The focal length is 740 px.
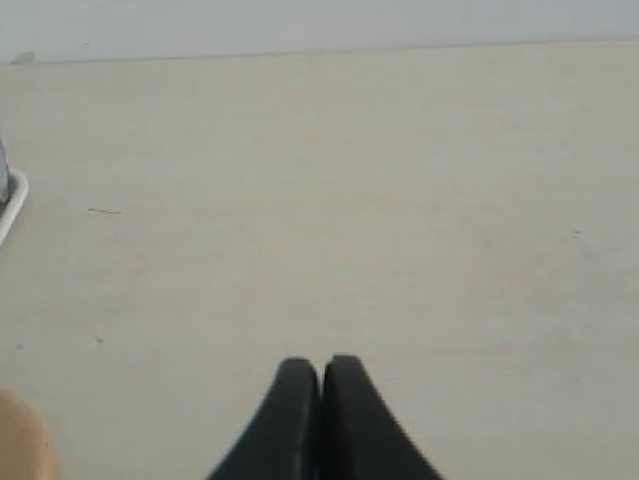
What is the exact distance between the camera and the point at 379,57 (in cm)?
64.6

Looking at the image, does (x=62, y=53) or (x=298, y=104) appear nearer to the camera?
(x=298, y=104)

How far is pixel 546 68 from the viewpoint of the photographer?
620 mm

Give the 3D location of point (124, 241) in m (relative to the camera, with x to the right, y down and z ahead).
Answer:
(-0.115, 0.001, 0.439)

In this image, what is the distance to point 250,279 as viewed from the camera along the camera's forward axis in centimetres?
40.6

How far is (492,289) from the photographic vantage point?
393 mm

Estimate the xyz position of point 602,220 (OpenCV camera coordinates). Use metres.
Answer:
(0.168, -0.012, 0.441)

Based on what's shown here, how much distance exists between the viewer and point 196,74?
627mm

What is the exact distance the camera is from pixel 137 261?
1.386 ft

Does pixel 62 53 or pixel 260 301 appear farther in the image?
pixel 62 53

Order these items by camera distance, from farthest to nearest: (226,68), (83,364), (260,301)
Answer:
1. (226,68)
2. (260,301)
3. (83,364)

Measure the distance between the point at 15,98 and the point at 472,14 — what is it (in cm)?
38.8

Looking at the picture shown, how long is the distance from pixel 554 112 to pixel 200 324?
0.326m

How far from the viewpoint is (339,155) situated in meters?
0.512

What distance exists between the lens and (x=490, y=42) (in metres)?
0.656

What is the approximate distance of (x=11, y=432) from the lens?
12.06 inches

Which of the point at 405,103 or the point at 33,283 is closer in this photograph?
the point at 33,283

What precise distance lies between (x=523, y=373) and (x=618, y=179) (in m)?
0.194

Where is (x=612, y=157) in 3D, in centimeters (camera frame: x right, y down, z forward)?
(19.8, -5.6, 50.0)

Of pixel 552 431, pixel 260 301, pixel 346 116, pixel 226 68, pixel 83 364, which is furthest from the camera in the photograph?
pixel 226 68

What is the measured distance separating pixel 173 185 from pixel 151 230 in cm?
5.0

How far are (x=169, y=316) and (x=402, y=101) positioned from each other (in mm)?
282

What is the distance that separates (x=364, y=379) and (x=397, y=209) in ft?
1.165
